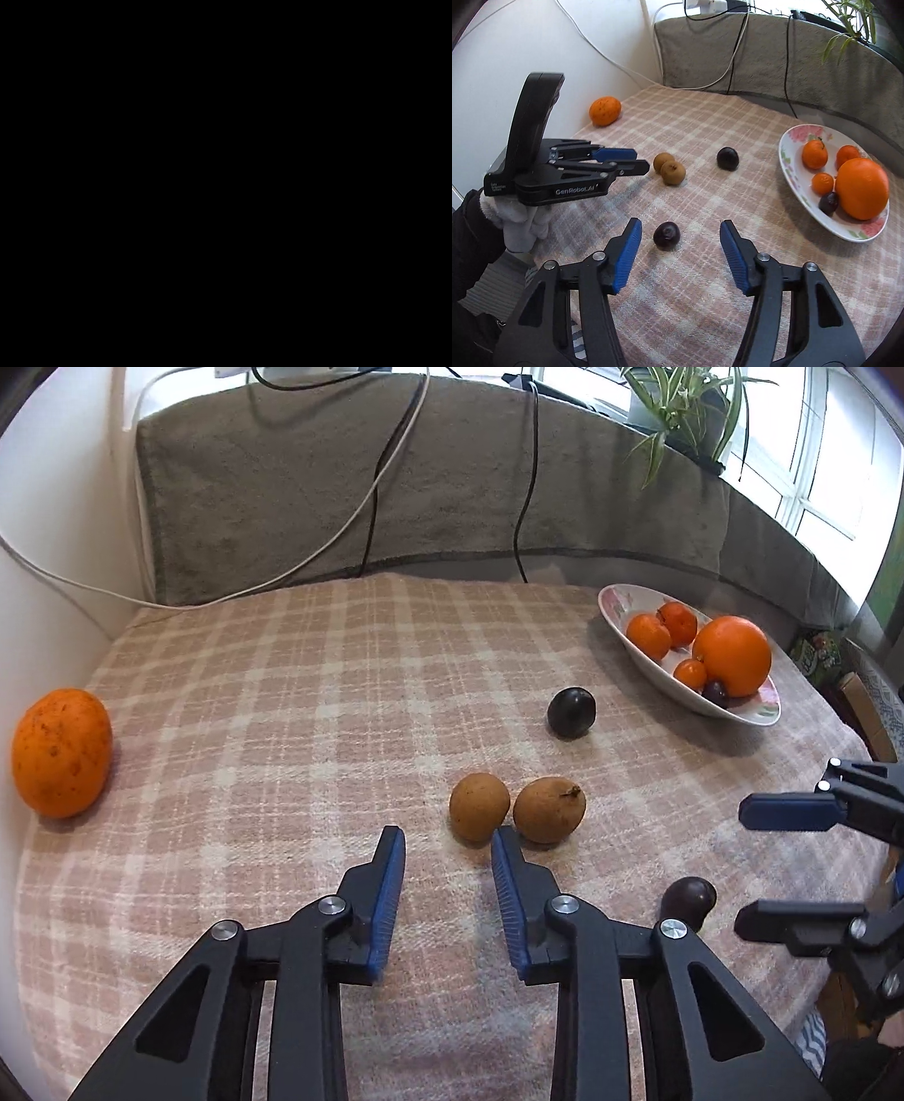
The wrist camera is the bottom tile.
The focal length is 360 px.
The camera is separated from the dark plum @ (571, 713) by 17.9 cm.
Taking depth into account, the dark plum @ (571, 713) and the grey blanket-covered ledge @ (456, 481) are 23.5 cm apart.
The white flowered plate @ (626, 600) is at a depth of 27.9 cm.
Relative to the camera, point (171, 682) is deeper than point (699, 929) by 7.6 cm.
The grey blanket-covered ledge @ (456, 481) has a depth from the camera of 26.3 cm.
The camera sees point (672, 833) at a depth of 15.1 cm.
